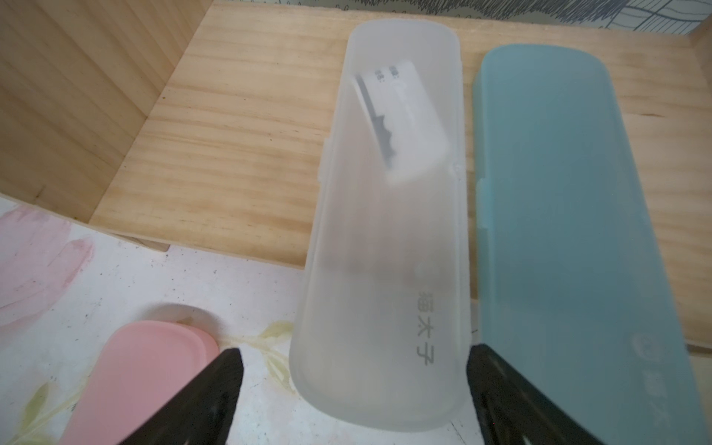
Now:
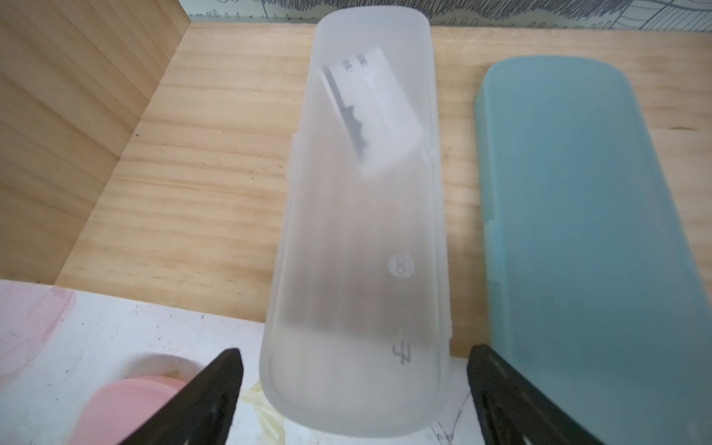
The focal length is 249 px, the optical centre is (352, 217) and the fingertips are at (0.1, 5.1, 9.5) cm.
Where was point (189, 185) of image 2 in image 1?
[212, 143]
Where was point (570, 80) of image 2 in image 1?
[557, 66]
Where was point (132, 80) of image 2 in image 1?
[162, 47]
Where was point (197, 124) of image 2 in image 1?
[219, 91]
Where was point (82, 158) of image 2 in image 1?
[117, 112]
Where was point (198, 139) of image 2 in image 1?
[221, 104]
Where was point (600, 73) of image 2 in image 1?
[583, 61]
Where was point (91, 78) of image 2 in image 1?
[128, 40]
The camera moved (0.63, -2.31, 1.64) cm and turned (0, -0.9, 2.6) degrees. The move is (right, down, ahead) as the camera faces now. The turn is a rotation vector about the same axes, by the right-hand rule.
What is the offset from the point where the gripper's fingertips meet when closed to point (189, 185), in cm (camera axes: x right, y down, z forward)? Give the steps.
In image 1: (212, 143)
Lens distortion: small, but non-square pixels can throw off triangulation
Depth by eye: about 14.9 cm
Right of the camera = (x - centre x) * depth / focal length = (189 - 352) * 14.9 / 249 = -9.8 cm
Down from the camera = (y - centre y) * depth / focal length = (185 - 217) * 14.9 / 249 = -1.9 cm
From the fingertips = (right, down, depth) - fingertips = (-9.8, -1.9, 14.9) - (0.1, 5.1, 9.5) = (-9.9, -7.0, 5.4) cm
Is that point where the fingertips would close? no
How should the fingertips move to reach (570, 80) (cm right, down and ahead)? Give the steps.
In image 1: (557, 66)
Lens distortion: small, but non-square pixels can throw off triangulation
Depth by eye: about 13.6 cm
Right of the camera: about 12.0 cm
Down from the camera: about -7.0 cm
From the fingertips = (right, down, depth) - fingertips = (12.0, -7.0, 13.6) - (0.1, 5.1, 9.5) = (11.9, -12.1, 4.1) cm
Is that point where the fingertips would close? no
